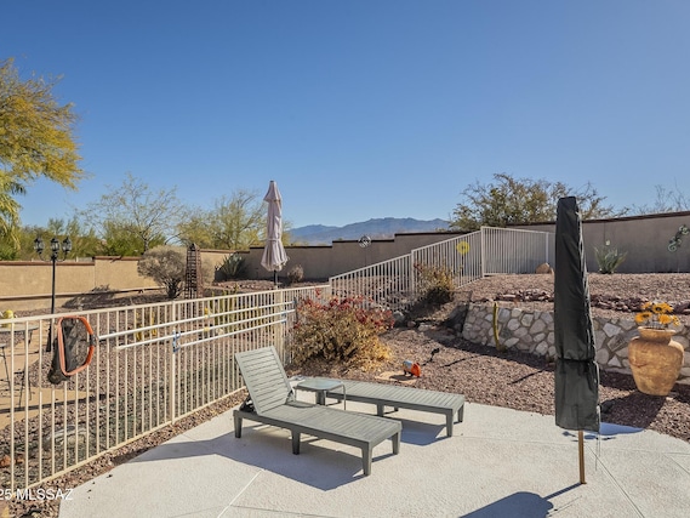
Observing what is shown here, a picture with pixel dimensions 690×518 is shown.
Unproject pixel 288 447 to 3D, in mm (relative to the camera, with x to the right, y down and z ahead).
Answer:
(-523, 1730, 3915)

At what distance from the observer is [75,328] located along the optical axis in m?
3.39

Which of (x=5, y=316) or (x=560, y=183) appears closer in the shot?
(x=5, y=316)

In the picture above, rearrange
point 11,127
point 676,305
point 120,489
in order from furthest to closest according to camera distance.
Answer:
point 11,127
point 676,305
point 120,489

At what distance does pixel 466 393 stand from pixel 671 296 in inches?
189

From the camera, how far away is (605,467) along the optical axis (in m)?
3.40

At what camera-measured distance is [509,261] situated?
12.0 meters

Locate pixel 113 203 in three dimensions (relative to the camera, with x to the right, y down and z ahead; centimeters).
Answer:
(-1470, -354, 2731)

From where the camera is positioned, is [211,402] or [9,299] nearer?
[211,402]

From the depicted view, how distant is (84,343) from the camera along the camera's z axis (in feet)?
11.3

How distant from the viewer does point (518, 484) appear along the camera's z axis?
312 cm

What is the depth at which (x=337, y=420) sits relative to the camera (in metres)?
3.76

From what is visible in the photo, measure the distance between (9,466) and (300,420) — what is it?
240cm

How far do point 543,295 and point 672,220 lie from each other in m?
5.86

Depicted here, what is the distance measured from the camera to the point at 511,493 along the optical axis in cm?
300

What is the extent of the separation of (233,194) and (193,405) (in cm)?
2534

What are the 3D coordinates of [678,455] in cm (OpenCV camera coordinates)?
(290, 171, 361)

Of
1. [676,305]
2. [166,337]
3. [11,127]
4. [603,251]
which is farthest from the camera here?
[11,127]

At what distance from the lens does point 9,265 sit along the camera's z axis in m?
14.5

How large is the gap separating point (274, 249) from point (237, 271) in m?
11.0

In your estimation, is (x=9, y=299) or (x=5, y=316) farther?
(x=9, y=299)

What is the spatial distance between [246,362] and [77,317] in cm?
158

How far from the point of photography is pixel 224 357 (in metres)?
5.82
